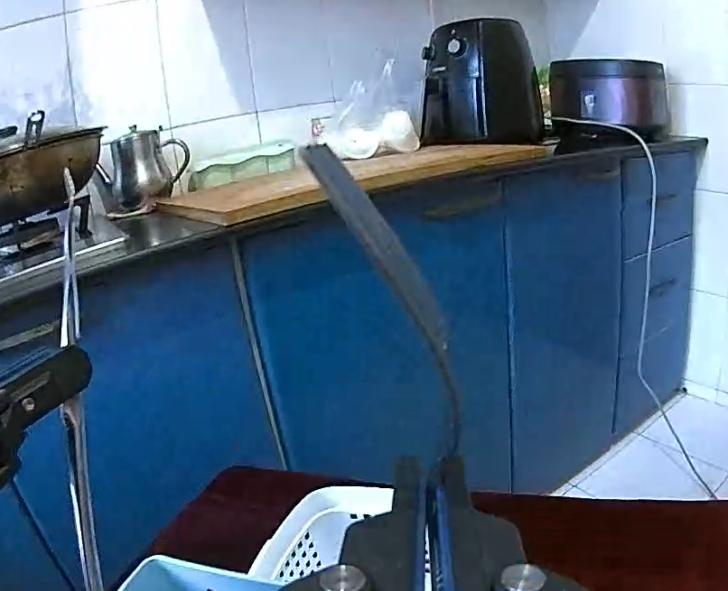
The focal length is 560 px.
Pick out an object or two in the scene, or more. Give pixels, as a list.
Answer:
- fork (396, 265)

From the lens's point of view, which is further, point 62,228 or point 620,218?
point 620,218

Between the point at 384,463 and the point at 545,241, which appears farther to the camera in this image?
the point at 545,241

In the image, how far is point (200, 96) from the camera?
43.24 inches

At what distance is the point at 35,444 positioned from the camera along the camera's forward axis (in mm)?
588

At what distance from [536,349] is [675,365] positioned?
68.7 cm

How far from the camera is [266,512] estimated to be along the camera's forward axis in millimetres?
493

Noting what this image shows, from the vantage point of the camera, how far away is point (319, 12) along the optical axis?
1.191 metres

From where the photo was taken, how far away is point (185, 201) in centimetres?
84.7

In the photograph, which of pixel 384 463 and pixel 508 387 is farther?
pixel 508 387

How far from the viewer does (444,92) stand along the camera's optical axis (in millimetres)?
1126

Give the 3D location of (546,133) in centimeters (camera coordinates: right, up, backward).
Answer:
(46.2, 42.3, -133.1)

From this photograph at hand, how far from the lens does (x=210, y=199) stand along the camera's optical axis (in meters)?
0.794

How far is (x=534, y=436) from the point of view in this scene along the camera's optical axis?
43.68 inches

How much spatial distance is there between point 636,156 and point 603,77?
0.803 ft

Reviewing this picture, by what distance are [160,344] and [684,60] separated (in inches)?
56.09

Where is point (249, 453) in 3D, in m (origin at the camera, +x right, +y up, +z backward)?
(-0.166, -0.222, -0.756)

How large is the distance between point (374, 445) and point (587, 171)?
67.0 centimetres
